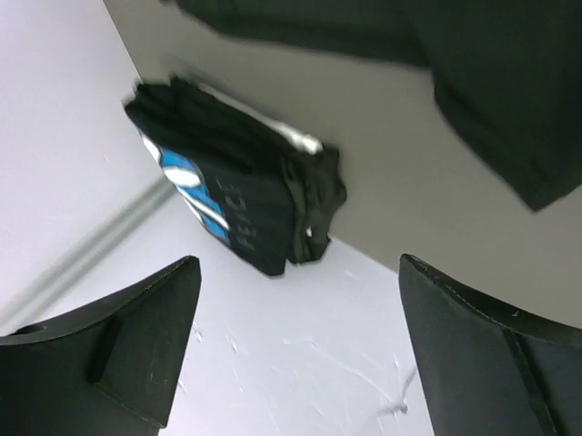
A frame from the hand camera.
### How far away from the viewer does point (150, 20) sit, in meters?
~0.36 m

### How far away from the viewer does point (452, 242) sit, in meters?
~0.32 m

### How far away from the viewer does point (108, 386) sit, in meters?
~0.08 m

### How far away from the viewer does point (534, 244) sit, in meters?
~0.26 m

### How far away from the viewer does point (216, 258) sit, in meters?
~0.53 m

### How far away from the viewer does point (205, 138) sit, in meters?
~0.33 m

